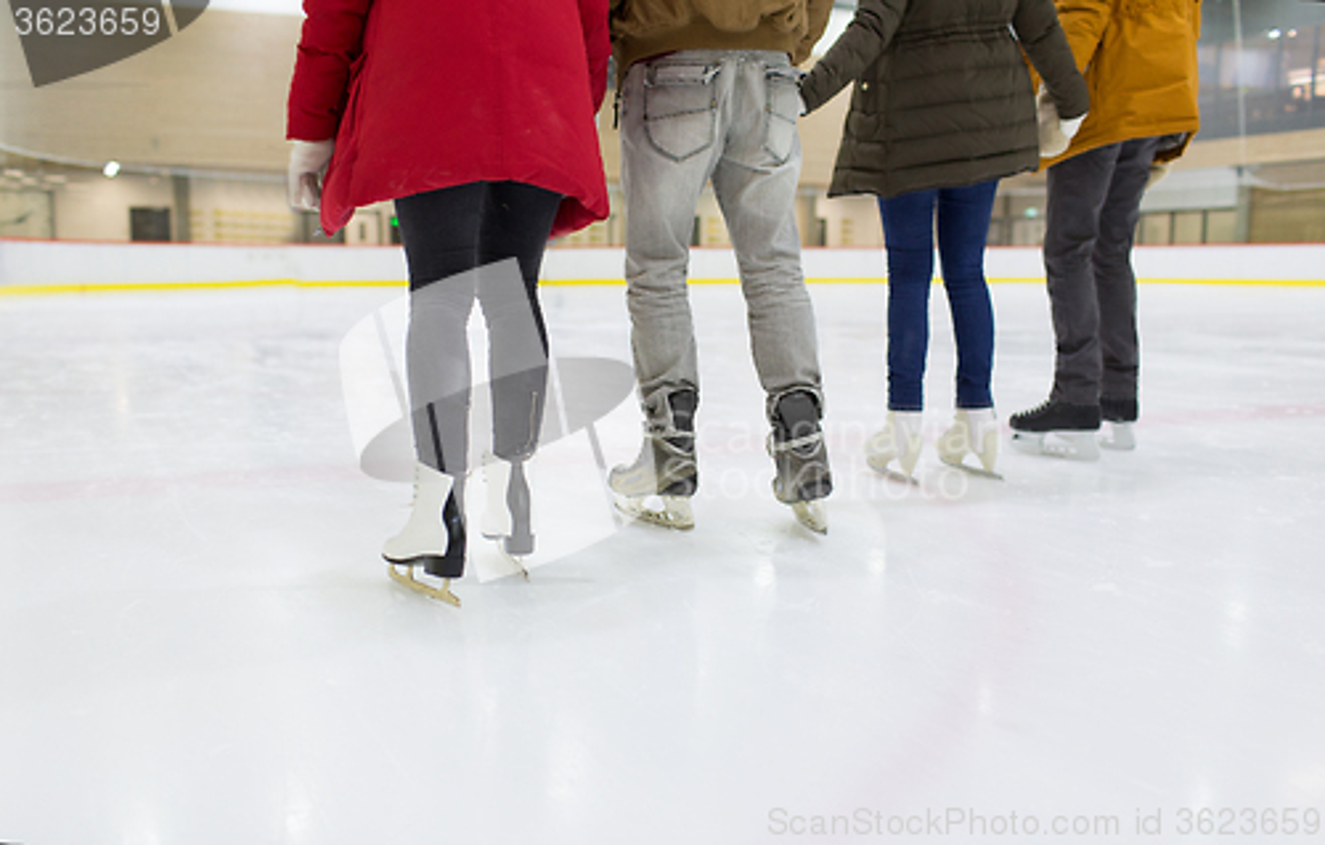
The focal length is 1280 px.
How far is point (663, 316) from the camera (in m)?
2.887
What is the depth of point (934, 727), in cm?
197.5
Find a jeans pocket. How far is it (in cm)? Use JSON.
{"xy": [679, 107], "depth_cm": 273.8}
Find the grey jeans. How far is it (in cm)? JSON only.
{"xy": [753, 202], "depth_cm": 284.4}
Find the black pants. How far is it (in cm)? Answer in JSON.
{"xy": [443, 303], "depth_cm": 238.0}
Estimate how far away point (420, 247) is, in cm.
238.3
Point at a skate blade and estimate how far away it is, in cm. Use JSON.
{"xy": [1058, 446], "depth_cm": 379.0}
